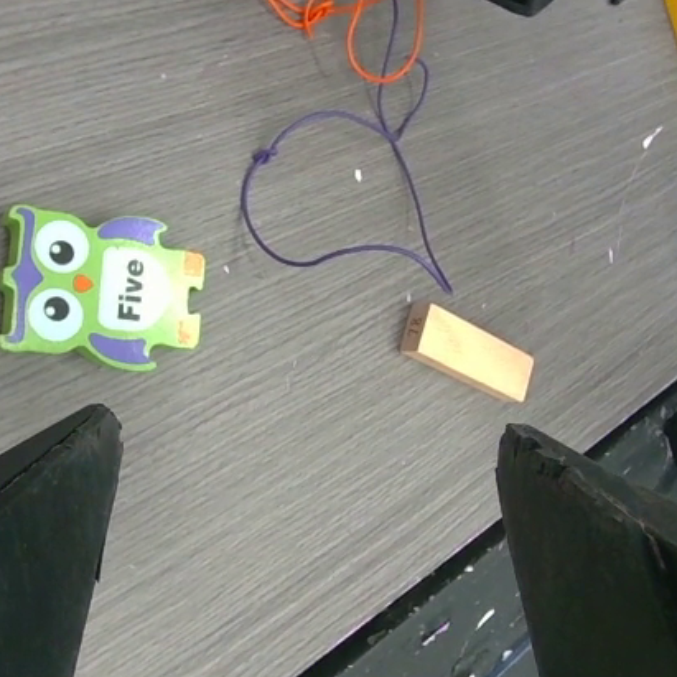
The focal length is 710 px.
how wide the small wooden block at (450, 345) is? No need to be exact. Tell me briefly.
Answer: I'd estimate 27 millimetres.
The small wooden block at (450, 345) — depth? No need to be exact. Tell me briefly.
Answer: 336 millimetres from the camera.
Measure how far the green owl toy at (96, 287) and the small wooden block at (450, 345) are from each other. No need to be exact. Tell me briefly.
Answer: My estimate is 167 millimetres.
